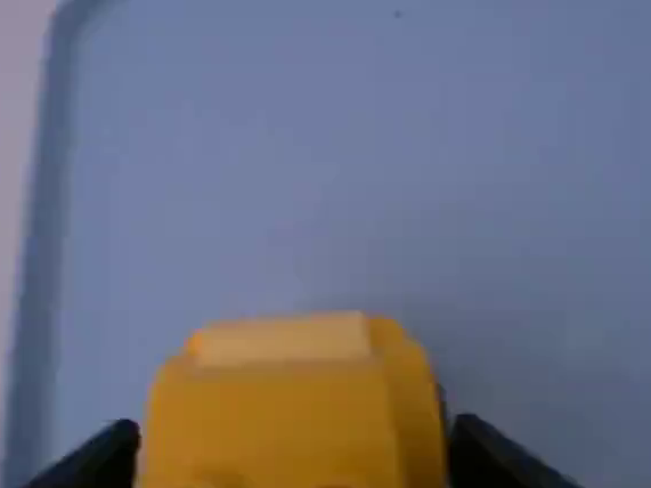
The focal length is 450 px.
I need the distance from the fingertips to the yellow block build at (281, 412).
About 27 mm

